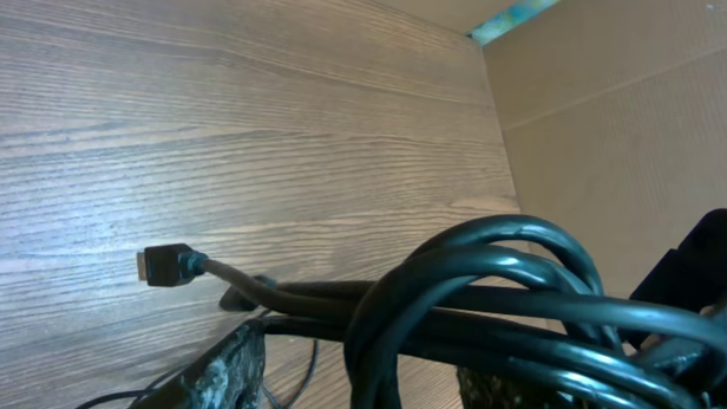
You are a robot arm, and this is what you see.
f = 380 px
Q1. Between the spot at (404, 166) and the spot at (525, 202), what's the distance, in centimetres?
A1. About 37.9 cm, straight-line.

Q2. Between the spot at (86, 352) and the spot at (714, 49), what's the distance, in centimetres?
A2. About 94.6 cm, straight-line.

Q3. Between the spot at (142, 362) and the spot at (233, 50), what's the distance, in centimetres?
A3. About 36.7 cm, straight-line.

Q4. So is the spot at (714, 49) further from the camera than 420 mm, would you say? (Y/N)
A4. Y

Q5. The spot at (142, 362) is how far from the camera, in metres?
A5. Around 0.356 m.

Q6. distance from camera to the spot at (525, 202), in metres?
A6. Roughly 0.869 m.

